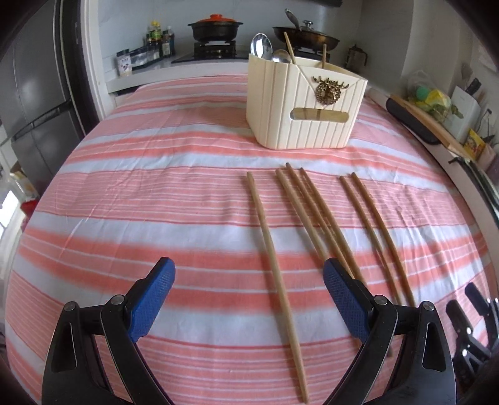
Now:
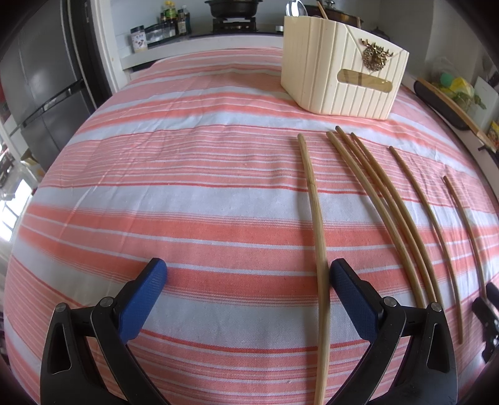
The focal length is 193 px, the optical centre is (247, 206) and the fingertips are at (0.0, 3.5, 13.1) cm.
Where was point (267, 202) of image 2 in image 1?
[216, 235]
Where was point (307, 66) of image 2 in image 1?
[263, 107]
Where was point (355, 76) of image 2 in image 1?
[309, 111]
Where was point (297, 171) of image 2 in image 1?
[244, 208]
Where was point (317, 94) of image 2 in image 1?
[272, 132]
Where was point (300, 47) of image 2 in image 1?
[258, 88]
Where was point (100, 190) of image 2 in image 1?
[91, 222]
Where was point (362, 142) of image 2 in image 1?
[311, 175]
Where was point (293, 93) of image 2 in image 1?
[254, 130]
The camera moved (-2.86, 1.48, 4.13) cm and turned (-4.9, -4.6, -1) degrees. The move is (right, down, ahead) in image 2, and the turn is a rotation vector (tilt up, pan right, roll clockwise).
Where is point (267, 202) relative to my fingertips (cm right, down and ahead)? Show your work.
Same point in image 1: (216, 235)
Lens distortion: small
With the camera's turn undone = (216, 235) rotated by (4.9, 4.6, 1) degrees = (232, 218)
Shift in x = 232 - 267 = -35 px
Pixels from centre = 232 - 247 = -15 px
Depth = (focal length × move right - pixels from centre × move ahead) / shift = (193 × (-2.86) - (-15) × 4.13) / (-35) = (-551.98 - (-61.95)) / (-35) = -490.03 / (-35) = 14.0 cm
Right of the camera = (x - centre x) × depth / focal length = (267 - 247) × 14.0 / 193 = 1.5 cm
Down from the camera = (y - centre y) × depth / focal length = (202 - 206) × 14.0 / 193 = -0.3 cm
From the fingertips = (right, down, depth) - fingertips = (1.5, -0.3, 14.0) - (0.0, 3.5, 13.1) = (1.5, -3.8, 0.9) cm
Would closing now pinch that exact spot? no
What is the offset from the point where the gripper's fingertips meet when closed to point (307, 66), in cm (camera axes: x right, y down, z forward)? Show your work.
Same point in image 1: (263, 107)
Lens distortion: too large to triangulate
Estimated depth ≈ 17.5 cm
Right of the camera ≈ 6.9 cm
Down from the camera ≈ -16.4 cm
From the fingertips = (right, down, depth) - fingertips = (6.9, -16.4, 17.5) - (0.0, 3.5, 13.1) = (6.9, -19.9, 4.4) cm
Would closing now pinch that exact spot? no
